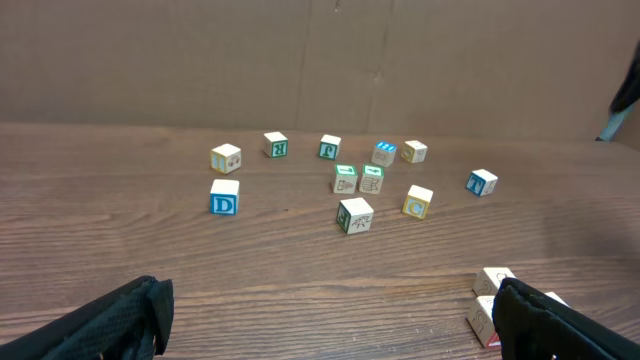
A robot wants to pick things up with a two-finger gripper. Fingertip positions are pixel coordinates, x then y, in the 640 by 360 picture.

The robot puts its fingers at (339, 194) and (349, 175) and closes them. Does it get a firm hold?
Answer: Yes

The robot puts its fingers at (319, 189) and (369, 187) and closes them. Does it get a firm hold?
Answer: No

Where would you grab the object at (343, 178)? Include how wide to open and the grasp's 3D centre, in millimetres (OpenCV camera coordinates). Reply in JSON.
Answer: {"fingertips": [[330, 178], [348, 193]], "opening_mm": 45, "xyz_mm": [27, 7, 462]}

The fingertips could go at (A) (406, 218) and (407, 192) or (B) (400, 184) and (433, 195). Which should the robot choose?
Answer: A

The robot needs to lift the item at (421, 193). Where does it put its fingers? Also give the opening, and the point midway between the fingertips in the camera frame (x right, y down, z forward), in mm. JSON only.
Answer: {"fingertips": [[398, 200], [433, 213]], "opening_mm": 49, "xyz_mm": [130, 35, 443]}

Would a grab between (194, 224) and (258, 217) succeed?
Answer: No

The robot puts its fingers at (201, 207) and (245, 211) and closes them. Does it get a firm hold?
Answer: Yes

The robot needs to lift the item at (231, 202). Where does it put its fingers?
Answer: [[203, 202], [247, 204]]

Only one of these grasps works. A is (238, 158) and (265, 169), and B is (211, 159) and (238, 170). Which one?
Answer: B

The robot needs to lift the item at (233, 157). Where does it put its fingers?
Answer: [[200, 162], [250, 166]]

